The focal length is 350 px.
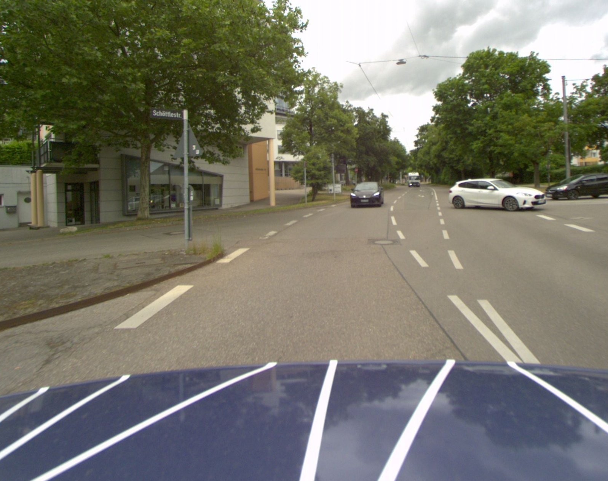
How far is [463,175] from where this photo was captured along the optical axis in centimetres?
5400

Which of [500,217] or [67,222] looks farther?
[67,222]

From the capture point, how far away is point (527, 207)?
13968 millimetres

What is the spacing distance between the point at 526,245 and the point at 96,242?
12893 mm

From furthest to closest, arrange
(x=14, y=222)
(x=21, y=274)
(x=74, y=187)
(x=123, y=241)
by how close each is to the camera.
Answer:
(x=74, y=187) > (x=14, y=222) > (x=123, y=241) > (x=21, y=274)

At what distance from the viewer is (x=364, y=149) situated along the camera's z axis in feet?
159

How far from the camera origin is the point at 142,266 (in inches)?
293

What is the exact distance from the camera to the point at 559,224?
39.2 feet

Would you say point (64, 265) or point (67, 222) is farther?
point (67, 222)

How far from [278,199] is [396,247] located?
22785mm

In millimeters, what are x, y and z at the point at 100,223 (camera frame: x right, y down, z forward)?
(-10620, -1066, 19517)

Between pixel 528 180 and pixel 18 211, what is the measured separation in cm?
6591

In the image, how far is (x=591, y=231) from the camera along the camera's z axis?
10.1 meters

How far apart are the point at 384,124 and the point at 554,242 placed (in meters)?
45.3

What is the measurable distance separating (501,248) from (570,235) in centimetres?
312

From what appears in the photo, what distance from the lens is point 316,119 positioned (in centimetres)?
2846

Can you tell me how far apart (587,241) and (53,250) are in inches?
580

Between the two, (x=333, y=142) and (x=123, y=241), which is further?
(x=333, y=142)

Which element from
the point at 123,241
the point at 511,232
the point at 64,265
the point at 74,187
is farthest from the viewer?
the point at 74,187

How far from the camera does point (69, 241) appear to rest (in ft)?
41.7

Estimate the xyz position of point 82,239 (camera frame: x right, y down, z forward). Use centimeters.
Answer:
(-755, -13, 1289)

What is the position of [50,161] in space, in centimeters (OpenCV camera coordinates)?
(-1190, -386, 1726)

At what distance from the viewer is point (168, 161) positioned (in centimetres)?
2168
